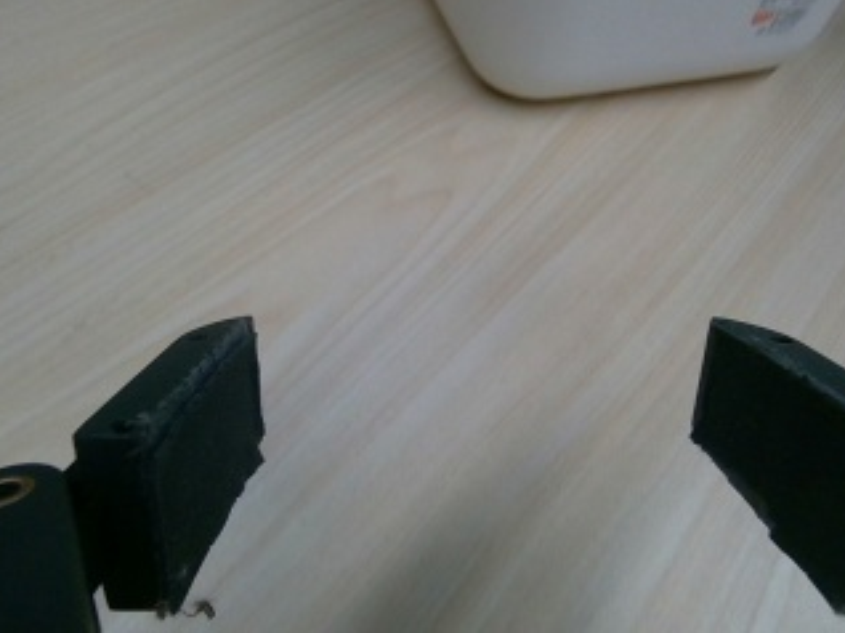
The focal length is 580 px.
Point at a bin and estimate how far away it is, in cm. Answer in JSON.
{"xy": [623, 41], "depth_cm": 22.8}
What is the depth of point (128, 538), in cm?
6.6
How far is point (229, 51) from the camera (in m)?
0.272
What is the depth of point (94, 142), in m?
0.237
